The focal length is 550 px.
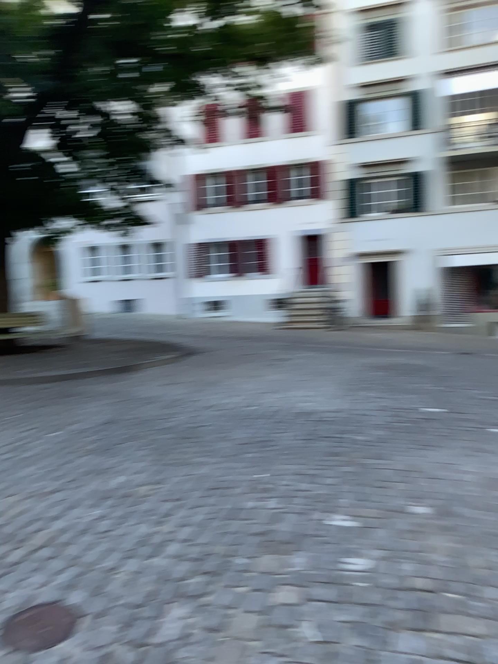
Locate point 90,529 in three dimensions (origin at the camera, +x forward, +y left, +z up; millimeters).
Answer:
(2979, 852, -1108)

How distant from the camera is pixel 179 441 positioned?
466cm

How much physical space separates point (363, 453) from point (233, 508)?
1394 mm

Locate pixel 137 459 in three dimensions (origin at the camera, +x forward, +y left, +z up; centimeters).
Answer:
(418, 84, -102)

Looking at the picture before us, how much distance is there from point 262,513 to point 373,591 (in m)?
0.92

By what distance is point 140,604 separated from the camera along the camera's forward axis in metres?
2.27

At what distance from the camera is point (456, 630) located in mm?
2080

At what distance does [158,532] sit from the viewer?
2928mm

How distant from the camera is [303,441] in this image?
4.59m

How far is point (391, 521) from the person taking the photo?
9.90 ft

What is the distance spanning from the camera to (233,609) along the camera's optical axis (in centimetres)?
223

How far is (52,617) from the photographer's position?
86.5 inches

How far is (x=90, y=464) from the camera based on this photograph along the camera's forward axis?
160 inches

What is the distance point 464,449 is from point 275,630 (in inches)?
109

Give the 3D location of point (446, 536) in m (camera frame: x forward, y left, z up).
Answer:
(2.83, -1.02, -1.09)
